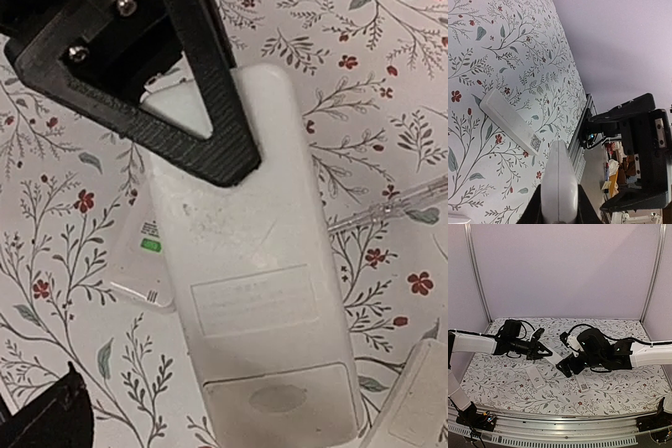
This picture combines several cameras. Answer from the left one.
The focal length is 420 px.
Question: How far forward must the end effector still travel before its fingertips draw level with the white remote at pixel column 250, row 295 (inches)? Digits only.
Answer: 1.5

